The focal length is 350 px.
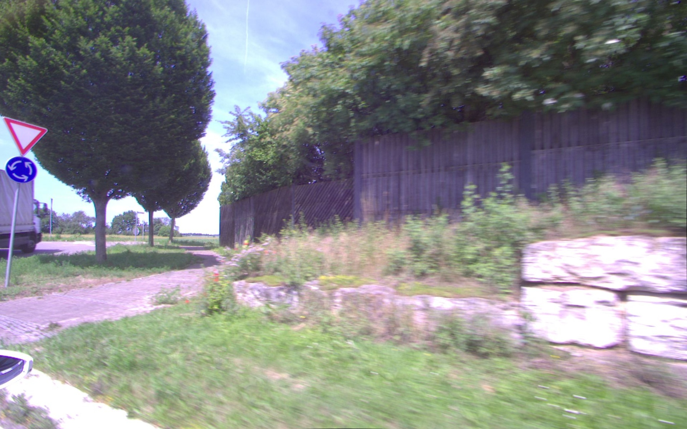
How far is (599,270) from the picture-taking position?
3309mm

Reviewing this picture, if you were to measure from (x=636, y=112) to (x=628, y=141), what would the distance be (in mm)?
389

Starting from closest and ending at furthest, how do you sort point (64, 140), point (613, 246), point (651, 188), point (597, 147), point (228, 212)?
point (613, 246) < point (651, 188) < point (597, 147) < point (64, 140) < point (228, 212)

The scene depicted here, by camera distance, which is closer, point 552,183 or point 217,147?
point 552,183

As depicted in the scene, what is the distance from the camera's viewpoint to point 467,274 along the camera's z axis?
14.4 feet

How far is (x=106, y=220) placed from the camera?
11.5 m

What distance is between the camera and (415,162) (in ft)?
20.9

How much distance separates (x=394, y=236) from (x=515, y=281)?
7.48 ft

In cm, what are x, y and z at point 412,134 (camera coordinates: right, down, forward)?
(112, -137, 578)

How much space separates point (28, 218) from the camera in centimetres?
1684

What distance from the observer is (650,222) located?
143 inches

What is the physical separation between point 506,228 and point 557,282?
101 cm

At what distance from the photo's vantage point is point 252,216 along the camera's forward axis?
59.7 feet

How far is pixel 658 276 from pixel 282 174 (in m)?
12.3

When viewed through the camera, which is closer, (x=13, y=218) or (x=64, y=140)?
(x=64, y=140)

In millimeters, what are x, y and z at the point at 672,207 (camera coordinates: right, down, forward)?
(3018, -116, 3226)

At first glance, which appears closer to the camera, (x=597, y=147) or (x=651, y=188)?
(x=651, y=188)

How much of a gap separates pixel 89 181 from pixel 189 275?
3967mm

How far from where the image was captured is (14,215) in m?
15.5

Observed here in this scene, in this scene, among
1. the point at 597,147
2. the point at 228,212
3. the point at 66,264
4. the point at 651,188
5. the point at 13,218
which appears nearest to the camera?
the point at 651,188

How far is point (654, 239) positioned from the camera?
3.12 meters

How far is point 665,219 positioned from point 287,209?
480 inches

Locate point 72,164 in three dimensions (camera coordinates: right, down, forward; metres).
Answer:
(-7.77, -1.55, 10.05)
